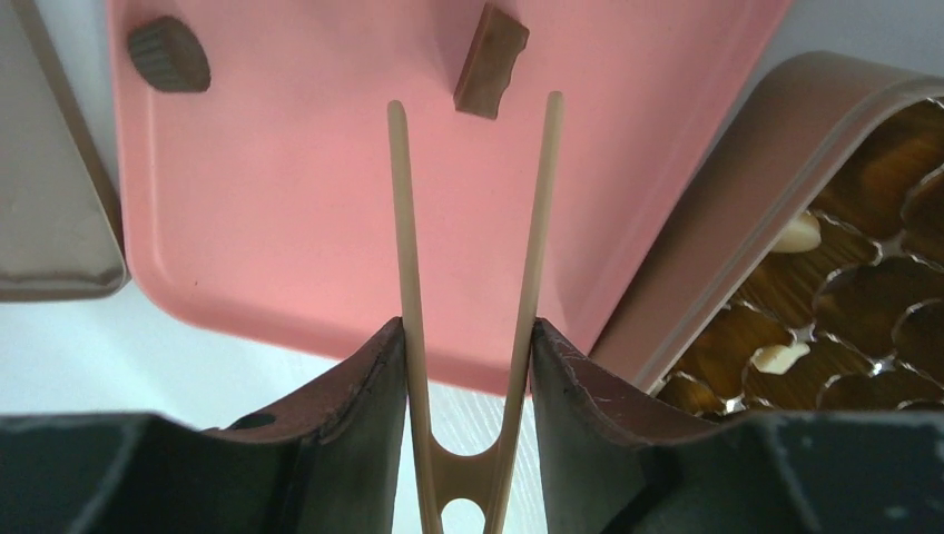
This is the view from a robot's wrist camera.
Between the chocolate at (x=500, y=39) and the pink tray at (x=257, y=195), the closer to the fingers is the chocolate.
